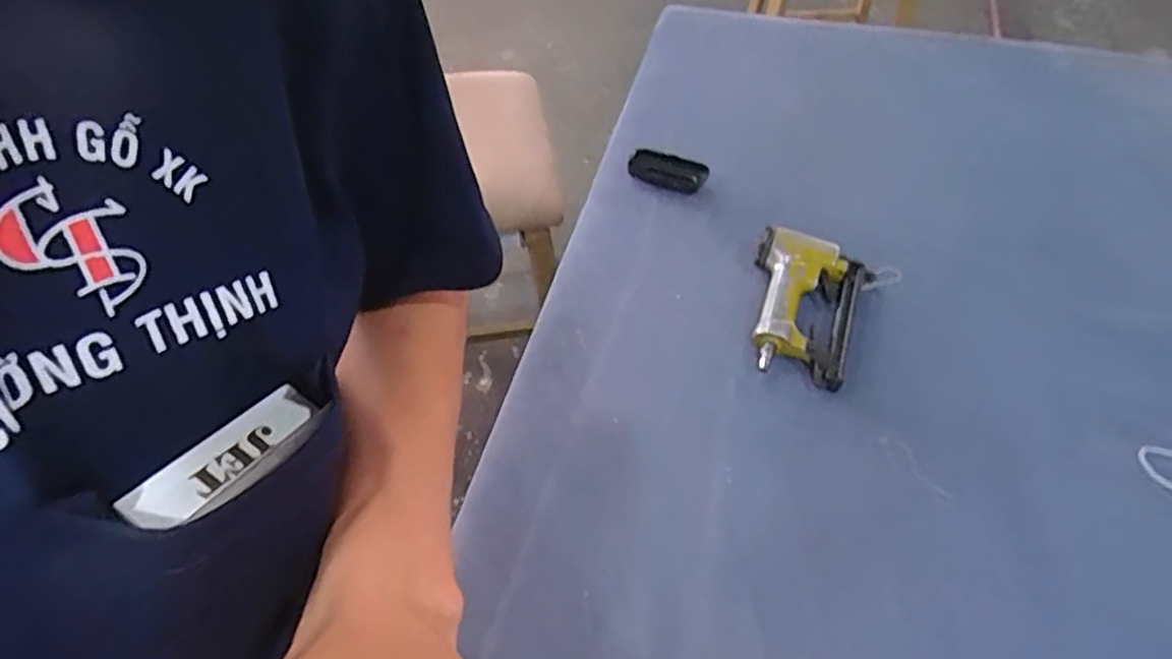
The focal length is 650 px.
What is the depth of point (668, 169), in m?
0.88
